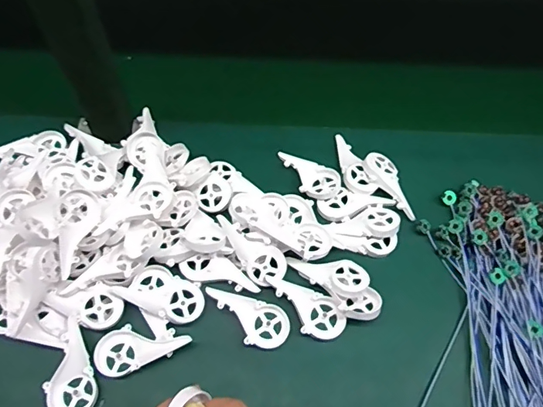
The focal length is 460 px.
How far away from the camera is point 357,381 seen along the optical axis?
0.47m

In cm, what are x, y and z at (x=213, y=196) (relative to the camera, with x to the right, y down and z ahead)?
(-6.9, -0.8, 53.9)

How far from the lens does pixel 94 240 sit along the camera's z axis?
48.2cm

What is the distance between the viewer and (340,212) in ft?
1.78

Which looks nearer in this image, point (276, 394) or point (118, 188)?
point (276, 394)

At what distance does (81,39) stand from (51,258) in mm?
225

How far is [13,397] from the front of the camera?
433 mm

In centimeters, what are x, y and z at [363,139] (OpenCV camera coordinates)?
(12.2, -8.5, 60.7)

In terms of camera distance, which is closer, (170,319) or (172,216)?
(170,319)

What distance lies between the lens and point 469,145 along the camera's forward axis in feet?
1.98

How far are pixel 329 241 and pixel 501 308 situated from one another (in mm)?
195

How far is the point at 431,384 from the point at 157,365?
275 mm

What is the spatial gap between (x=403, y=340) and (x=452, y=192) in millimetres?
195

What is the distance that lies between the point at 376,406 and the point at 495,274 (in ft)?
0.64

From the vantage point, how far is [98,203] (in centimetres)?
50.5

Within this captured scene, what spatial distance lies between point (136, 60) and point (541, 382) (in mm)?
654

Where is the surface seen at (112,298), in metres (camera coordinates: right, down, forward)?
(-0.165, 0.098, 0.473)

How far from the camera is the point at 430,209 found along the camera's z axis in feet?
1.83

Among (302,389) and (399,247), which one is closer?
(302,389)

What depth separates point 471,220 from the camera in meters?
0.54

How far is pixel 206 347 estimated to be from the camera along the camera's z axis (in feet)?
1.54
